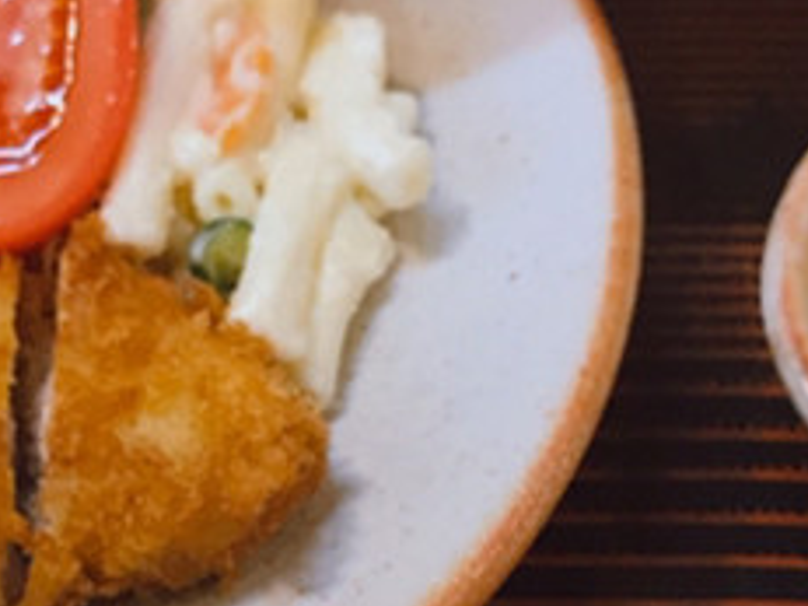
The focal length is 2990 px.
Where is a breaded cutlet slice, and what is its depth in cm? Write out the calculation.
Pixel: (155, 439)
Edge pixels: (138, 590), (173, 278)
Span in pixels = sqrt((173 - 138)**2 + (590 - 278)**2) = 314 px
Real span ~ 4.4 cm
Depth = focal length * real span / span in pixels = 2990 * 4.4 / 314 = 41.9 cm
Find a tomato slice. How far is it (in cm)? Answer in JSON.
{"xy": [12, 54], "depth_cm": 46.5}
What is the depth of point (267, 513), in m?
0.418
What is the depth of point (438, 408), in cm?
43.0
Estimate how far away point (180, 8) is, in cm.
46.7
